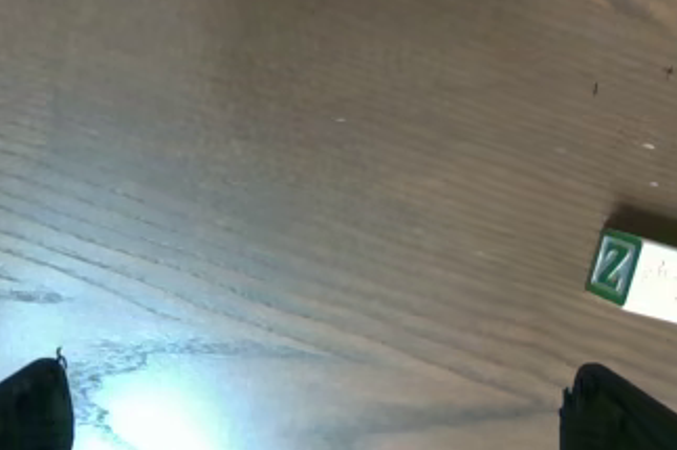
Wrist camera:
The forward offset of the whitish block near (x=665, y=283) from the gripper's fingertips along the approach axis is 15.9 cm.
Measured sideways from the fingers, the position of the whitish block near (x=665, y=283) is 14.4 cm right.
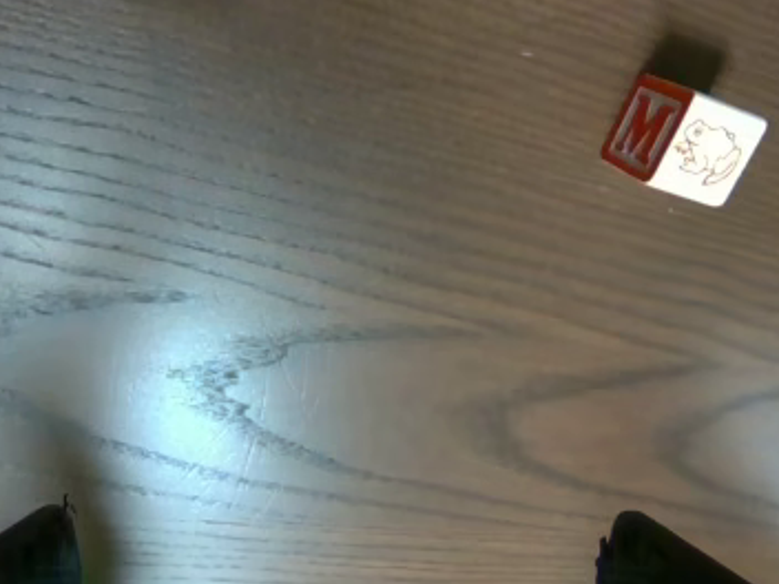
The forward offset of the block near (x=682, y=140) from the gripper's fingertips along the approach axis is 14.1 cm.
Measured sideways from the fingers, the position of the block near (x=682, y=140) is 10.2 cm right.
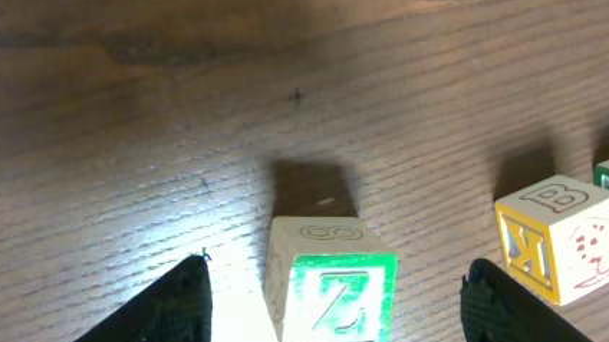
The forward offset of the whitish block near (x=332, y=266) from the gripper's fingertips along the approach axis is 1.9 cm.
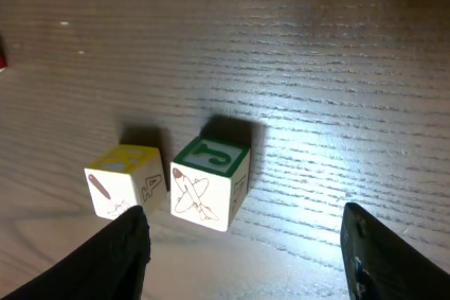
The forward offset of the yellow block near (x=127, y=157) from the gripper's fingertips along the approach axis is 8.5 cm.
